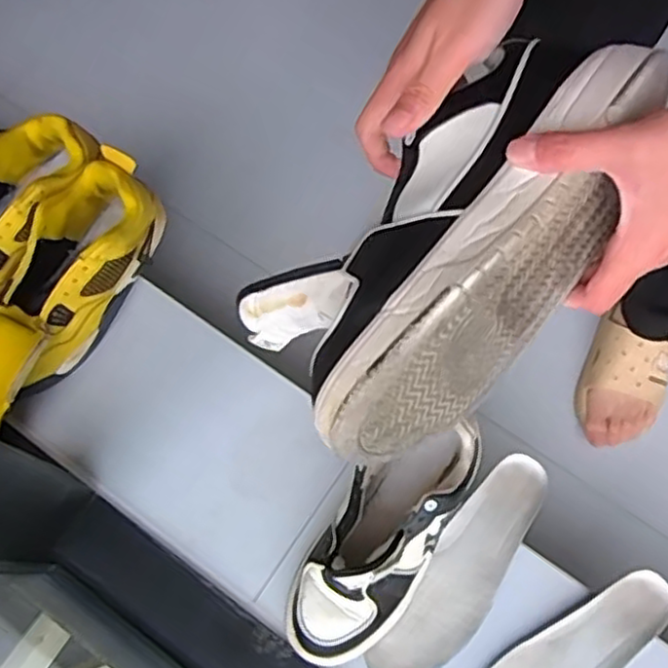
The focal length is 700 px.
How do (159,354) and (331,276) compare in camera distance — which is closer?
(331,276)

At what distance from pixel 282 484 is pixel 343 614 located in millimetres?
151

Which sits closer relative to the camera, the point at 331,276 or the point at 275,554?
the point at 331,276

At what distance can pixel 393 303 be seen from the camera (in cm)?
34.6

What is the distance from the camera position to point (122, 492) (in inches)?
29.12

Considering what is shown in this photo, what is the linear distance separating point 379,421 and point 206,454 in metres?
0.444

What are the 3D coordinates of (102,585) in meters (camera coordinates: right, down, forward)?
(-0.225, 0.244, 0.681)

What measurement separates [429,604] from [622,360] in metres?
0.434

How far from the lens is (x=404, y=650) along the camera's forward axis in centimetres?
70.5

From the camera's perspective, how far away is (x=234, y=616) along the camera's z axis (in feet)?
2.319

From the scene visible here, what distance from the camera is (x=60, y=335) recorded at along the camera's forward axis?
0.743m

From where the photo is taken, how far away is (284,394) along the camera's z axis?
0.780m

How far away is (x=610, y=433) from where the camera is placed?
0.947 metres

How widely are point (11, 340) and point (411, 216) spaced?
20.66 inches

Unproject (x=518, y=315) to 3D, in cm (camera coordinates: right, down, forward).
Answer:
(10.1, -1.0, 38.5)

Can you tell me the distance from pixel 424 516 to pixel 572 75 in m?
0.412

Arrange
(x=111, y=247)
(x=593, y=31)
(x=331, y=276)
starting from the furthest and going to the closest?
(x=111, y=247) > (x=593, y=31) > (x=331, y=276)

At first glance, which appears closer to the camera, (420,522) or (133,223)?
(420,522)

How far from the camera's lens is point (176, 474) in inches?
29.38

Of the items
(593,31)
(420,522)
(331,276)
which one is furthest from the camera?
(420,522)

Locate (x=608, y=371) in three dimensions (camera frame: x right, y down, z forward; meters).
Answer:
(0.367, 0.050, 0.949)

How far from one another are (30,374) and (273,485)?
0.933 ft

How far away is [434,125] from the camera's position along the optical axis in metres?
0.401
